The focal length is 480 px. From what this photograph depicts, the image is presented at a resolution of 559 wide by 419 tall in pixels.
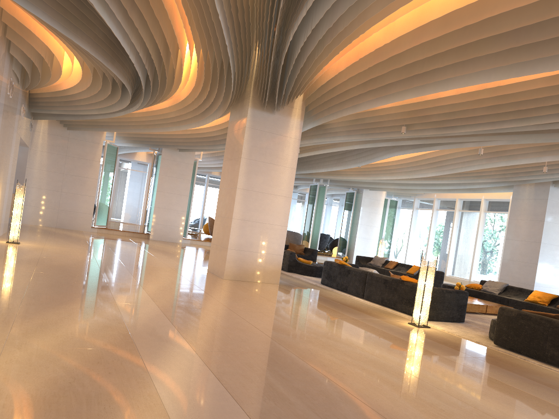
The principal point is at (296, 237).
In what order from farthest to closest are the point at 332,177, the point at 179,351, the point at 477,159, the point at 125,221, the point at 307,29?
1. the point at 125,221
2. the point at 332,177
3. the point at 477,159
4. the point at 307,29
5. the point at 179,351

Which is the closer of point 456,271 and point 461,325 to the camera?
point 461,325

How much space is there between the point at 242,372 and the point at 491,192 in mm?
15206

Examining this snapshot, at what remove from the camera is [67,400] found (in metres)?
2.95

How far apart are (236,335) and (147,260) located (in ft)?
21.7

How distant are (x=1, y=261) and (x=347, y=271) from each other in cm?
648

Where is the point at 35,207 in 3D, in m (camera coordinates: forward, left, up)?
(16.99, 9.15, 1.07)

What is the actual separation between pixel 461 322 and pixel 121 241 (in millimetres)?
10967

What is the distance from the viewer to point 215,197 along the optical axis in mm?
27314

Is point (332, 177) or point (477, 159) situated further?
point (332, 177)

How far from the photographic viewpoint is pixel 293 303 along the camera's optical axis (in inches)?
319

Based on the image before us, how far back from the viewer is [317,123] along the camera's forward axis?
10417 millimetres

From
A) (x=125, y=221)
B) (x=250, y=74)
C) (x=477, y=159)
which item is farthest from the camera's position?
(x=125, y=221)

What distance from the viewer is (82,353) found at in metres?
3.87

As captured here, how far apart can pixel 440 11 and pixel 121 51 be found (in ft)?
18.0

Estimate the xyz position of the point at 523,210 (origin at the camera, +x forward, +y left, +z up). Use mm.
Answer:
(14511, -6804, 797)

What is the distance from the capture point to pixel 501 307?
22.3 ft

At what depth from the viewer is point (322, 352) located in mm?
5071

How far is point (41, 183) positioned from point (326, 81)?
12686 mm

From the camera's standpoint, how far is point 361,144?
12.2 m

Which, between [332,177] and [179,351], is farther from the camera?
[332,177]

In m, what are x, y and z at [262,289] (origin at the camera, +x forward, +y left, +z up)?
(9.14, 0.63, -0.99)

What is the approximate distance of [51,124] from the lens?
17.0 m
